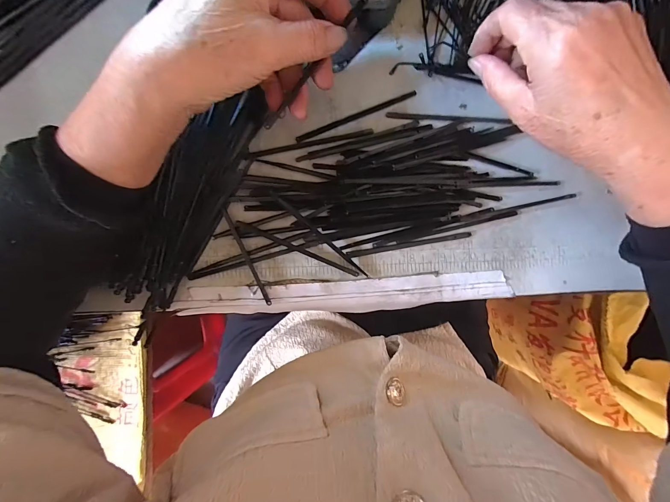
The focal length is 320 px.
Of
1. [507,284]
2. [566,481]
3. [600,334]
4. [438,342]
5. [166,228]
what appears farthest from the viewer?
[600,334]

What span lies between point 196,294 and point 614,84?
0.289 meters

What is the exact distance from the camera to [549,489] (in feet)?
0.526

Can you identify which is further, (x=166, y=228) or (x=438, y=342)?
(x=438, y=342)

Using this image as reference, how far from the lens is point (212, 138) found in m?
0.233

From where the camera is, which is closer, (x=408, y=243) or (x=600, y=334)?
(x=408, y=243)

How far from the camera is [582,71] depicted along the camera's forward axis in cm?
16.8

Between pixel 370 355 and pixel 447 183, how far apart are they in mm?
144

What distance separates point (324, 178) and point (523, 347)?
1.807 feet

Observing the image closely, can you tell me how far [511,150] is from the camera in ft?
0.843

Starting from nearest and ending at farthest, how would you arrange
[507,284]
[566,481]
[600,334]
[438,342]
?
[566,481], [507,284], [438,342], [600,334]

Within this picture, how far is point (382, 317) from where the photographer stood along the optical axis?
1.393 ft

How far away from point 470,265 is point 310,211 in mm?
135

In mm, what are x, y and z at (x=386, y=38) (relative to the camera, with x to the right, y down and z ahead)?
(41, -167, 250)

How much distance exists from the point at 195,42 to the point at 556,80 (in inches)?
7.43

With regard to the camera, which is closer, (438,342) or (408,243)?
(408,243)

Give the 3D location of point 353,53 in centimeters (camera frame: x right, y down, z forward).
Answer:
(1.5, -15.4, 24.9)

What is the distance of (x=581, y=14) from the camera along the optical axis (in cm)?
16.5

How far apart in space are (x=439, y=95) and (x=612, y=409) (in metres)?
0.600

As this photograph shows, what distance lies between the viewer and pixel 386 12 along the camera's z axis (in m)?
0.245

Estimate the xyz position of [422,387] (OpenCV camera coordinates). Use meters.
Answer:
(0.062, 0.097, 0.227)

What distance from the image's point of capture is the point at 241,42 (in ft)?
0.506

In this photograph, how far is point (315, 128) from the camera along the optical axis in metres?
0.247
